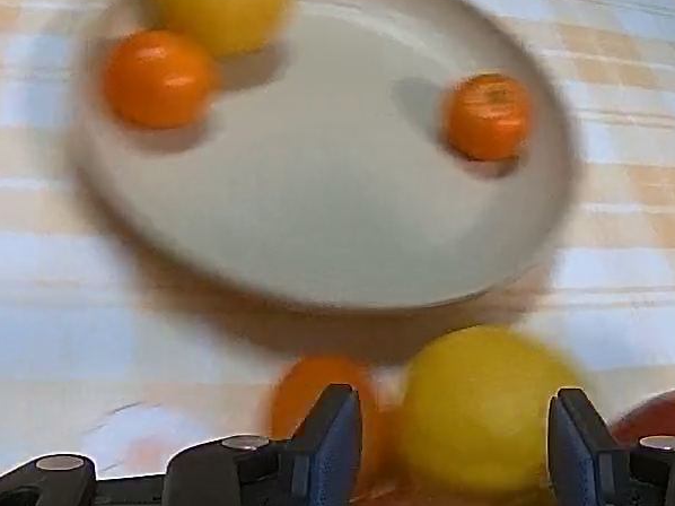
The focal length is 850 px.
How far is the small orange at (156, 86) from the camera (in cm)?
29.5
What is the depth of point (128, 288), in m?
0.254
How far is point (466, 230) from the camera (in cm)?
31.3
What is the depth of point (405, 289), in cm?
27.6
